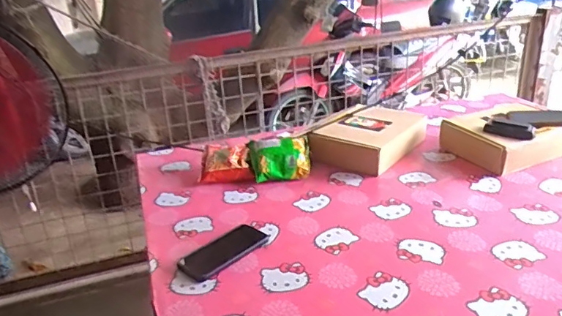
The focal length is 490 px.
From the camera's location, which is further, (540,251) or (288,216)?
(288,216)

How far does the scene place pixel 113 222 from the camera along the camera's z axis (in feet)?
5.15

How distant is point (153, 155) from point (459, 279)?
0.92 meters

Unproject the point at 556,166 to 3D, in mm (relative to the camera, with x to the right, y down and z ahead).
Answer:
(645, 20, 1146)

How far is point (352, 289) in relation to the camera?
0.79 m

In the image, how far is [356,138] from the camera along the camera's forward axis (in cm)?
118.0

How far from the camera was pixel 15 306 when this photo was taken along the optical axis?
56.73 inches

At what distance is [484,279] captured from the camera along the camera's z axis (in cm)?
79.2

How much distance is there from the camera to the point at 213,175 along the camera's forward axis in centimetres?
115.5

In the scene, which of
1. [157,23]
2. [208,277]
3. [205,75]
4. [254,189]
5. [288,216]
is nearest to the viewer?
[208,277]

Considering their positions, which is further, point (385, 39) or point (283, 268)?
point (385, 39)

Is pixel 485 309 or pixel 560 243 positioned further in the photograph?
pixel 560 243

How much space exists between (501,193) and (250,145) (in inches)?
22.74

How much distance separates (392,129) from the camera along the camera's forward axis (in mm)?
1226

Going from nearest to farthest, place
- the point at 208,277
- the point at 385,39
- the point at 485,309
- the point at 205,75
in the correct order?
the point at 485,309 < the point at 208,277 < the point at 205,75 < the point at 385,39

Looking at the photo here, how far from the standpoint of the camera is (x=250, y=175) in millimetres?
1149

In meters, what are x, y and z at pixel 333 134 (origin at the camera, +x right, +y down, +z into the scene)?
(0.126, -0.056, 1.180)

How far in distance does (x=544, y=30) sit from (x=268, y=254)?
1.38 m

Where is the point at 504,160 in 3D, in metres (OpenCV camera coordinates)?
(0.499, 0.006, 1.093)

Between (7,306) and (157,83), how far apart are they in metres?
0.79

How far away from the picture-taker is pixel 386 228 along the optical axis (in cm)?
94.7

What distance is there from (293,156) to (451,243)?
42.5 cm

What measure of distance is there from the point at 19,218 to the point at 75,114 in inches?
15.51
